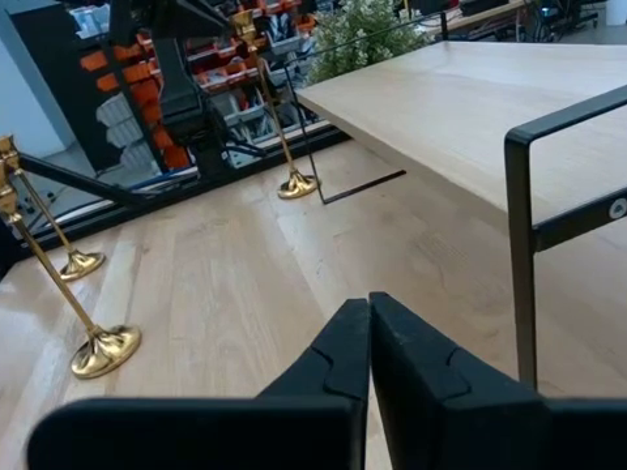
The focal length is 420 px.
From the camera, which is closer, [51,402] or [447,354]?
[447,354]

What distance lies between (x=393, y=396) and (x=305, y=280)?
1.104 feet

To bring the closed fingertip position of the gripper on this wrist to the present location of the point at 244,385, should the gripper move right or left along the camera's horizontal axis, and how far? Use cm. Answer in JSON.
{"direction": "left", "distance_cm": 6.4}

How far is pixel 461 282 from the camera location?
34.5 centimetres

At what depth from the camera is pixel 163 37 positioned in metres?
0.486

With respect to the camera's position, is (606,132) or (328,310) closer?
(606,132)

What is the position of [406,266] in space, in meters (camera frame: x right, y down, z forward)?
(0.086, 0.030, 0.385)

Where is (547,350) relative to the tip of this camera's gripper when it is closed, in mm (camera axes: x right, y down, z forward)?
(138, 55, 156)

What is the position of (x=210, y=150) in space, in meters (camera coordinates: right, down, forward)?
(-0.172, -0.141, 0.713)

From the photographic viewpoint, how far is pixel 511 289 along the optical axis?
0.321 meters

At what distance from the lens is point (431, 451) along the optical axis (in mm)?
59

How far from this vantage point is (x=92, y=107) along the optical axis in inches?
116.25

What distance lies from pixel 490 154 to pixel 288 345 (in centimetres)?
22.2

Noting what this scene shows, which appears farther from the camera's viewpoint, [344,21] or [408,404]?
[344,21]

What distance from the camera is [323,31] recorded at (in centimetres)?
62.9

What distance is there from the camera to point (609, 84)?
224mm

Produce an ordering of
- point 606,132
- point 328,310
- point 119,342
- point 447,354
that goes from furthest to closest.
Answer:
point 119,342 > point 328,310 > point 606,132 > point 447,354

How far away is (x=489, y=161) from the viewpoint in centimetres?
18.3

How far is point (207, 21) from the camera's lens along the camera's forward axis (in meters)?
0.486

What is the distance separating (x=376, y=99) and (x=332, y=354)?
1.009 ft

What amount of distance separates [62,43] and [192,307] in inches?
123.42

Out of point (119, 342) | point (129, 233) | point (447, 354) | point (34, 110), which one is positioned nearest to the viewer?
point (447, 354)

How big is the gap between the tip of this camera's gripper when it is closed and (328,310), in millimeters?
259

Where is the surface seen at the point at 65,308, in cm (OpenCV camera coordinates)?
(-29.8, 8.9, 51.0)

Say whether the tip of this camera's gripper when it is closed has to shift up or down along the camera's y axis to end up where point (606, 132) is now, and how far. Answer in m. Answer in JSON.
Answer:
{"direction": "up", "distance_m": 0.063}

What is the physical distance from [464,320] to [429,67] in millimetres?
242

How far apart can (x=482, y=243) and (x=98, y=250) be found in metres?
0.549
